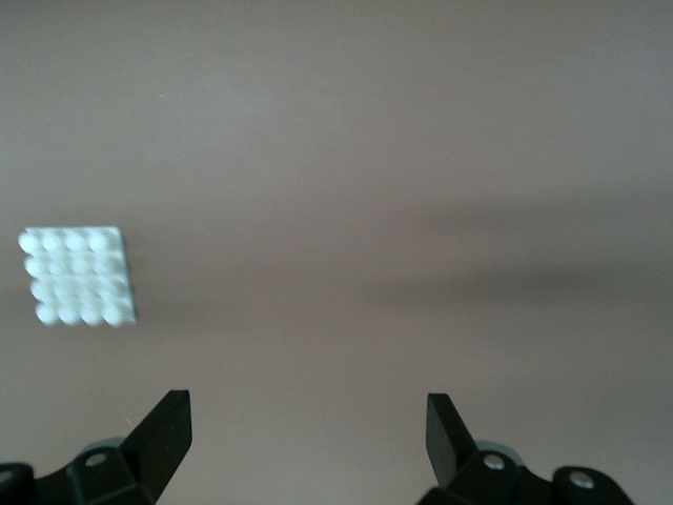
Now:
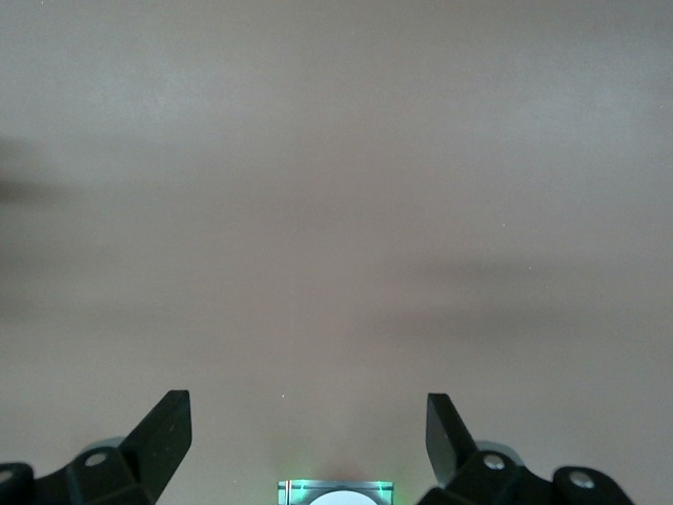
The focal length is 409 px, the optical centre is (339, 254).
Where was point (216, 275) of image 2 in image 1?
[410, 359]
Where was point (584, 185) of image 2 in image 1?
out of view
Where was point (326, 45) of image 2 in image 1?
[543, 76]
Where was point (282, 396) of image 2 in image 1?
hidden
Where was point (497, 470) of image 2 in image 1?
on the gripper
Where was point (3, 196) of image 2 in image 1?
[179, 292]
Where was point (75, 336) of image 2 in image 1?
[258, 430]
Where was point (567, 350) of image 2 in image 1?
out of view
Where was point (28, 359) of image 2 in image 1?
[213, 453]
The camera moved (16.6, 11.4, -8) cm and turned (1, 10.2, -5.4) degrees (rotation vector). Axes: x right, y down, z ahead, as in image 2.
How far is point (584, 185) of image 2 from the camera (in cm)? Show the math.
Same point in image 1: out of view, so can't triangulate
Depth ≈ 58.2 cm
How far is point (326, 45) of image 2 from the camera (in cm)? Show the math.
Same point in image 1: (543, 76)
Lens distortion: small
Without the rotation = (543, 76) rotated by (-1, -10.2, 5.4) degrees = (472, 112)
Shift in x = 472 - 326 = 146 px
Pixels from centre = 472 - 339 = 133 px
Depth = (focal length * move right - pixels from centre * move ahead) / shift = (409 * 16.6 - 133 * (-8)) / 146 = (6789.4 - (-1064)) / 146 = 7853.4 / 146 = 53.8 cm
